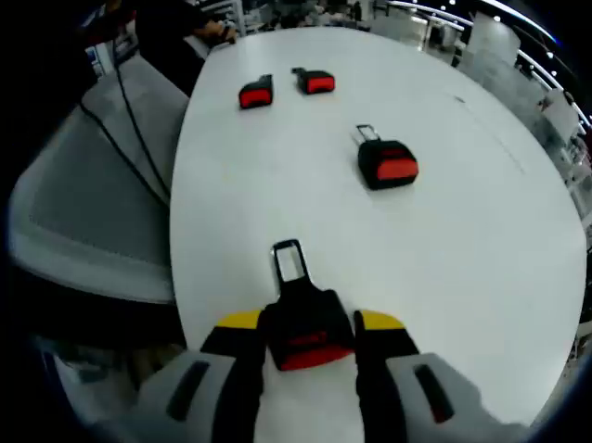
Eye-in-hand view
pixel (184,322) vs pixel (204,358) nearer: pixel (204,358)
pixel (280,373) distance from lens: 10.5 cm
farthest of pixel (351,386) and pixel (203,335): pixel (203,335)
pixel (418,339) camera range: 11.0 cm
